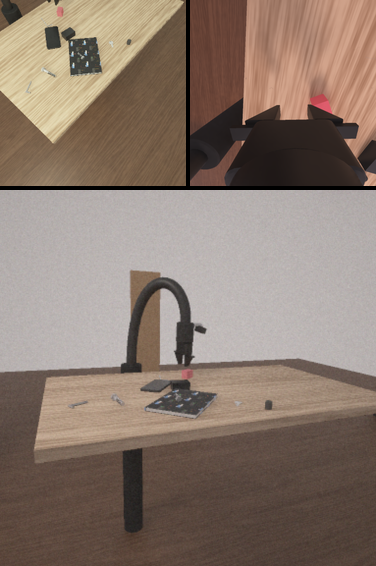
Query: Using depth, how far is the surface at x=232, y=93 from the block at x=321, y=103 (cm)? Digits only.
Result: 112.7
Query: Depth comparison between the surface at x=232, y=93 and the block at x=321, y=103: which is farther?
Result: surface at x=232, y=93
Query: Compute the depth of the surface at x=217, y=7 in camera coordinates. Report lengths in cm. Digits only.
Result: 85.1
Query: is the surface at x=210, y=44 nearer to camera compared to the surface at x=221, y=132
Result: no
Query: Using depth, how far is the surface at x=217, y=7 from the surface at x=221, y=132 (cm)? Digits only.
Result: 105.8
